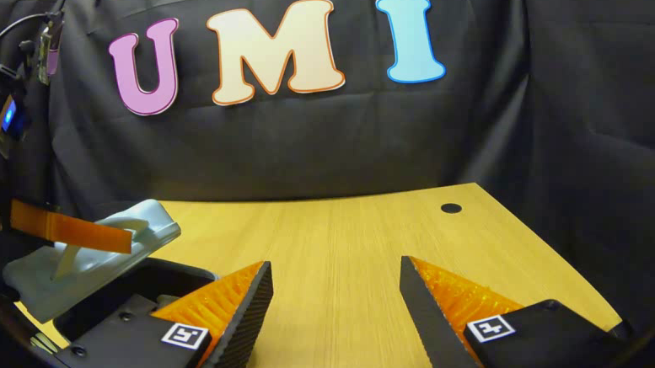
viewer distance to the surface at x=367, y=29 = 24.4 inches
estimated depth of the surface at x=224, y=57 = 24.3 inches
the surface at x=406, y=82 depth estimate = 26.3 inches
the surface at x=543, y=146 z distance from camera = 27.0 inches
